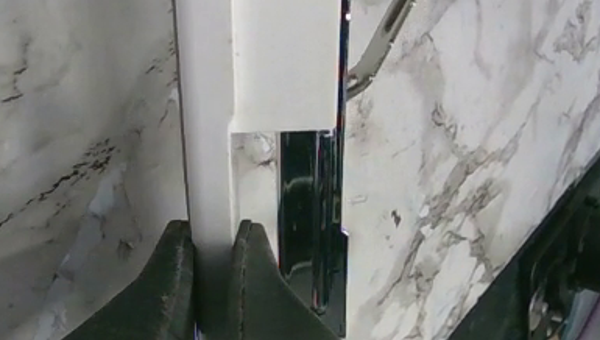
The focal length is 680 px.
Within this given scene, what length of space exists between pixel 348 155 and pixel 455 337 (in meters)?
0.166

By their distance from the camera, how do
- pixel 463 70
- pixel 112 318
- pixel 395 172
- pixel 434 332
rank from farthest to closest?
pixel 434 332
pixel 463 70
pixel 395 172
pixel 112 318

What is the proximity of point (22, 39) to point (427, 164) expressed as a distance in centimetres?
19.4

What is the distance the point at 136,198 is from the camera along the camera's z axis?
15.6 cm

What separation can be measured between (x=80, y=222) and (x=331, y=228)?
0.178 feet

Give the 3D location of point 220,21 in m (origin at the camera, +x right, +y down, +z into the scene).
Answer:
(-0.013, -0.024, 0.108)

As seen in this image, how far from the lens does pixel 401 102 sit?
255mm

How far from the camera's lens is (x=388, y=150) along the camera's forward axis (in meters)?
0.255

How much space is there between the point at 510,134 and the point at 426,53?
121 mm

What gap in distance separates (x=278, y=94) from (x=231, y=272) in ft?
0.102

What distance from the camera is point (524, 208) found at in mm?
407

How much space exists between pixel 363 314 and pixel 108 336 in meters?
0.193

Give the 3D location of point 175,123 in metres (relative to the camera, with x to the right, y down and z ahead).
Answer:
(-0.031, -0.011, 0.162)

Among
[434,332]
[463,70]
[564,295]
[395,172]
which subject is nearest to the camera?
[395,172]

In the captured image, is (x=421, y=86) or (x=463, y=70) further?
(x=463, y=70)

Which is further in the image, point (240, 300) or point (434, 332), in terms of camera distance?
point (434, 332)

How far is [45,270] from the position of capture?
0.459 ft

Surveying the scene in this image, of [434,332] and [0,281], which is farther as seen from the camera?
[434,332]

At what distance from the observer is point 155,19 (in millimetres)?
150

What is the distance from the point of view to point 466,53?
0.967 feet

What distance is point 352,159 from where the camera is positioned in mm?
235

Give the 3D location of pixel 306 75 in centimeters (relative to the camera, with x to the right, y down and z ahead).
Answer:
(0.1, -1.6, 11.5)

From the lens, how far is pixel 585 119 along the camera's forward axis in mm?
484
